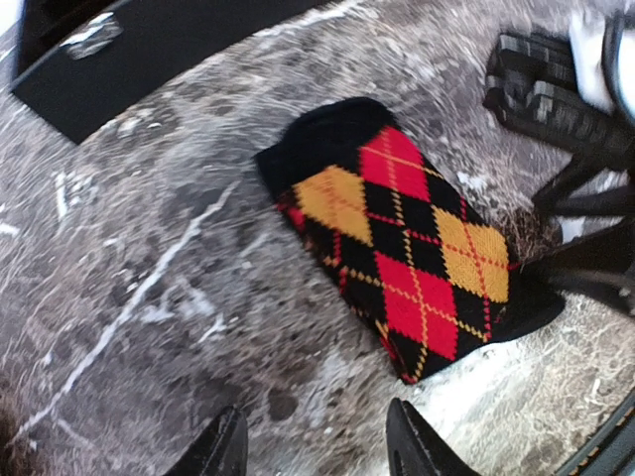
Operator: How far away from the viewer does the point at column 322, row 274 sit, in cm? Just the number.
Robot: 16.8
Operator: Which is at a greater distance from the camera, the point at column 231, row 217 or the argyle sock at column 397, row 248?
Robot: point at column 231, row 217
Operator: what depth is the point at column 107, row 314 at
Report lengths in cm. Just the number.
Robot: 17.3
Operator: depth from camera for the point at column 238, row 250
Report lengths in cm. Just the number.
Robot: 17.5
Operator: Please give distance of the argyle sock at column 397, row 248 from the point at column 430, row 138. Report lengths in cm. Just the number.
Robot: 7.2
Operator: Not the pixel distance, the real one: how far is the point at column 215, row 18 from the point at column 231, row 217, in cm? Just the number.
Robot: 13.3
Operator: How far away from the viewer does the point at column 430, row 138 sit, in cm? Just the number.
Robot: 18.1
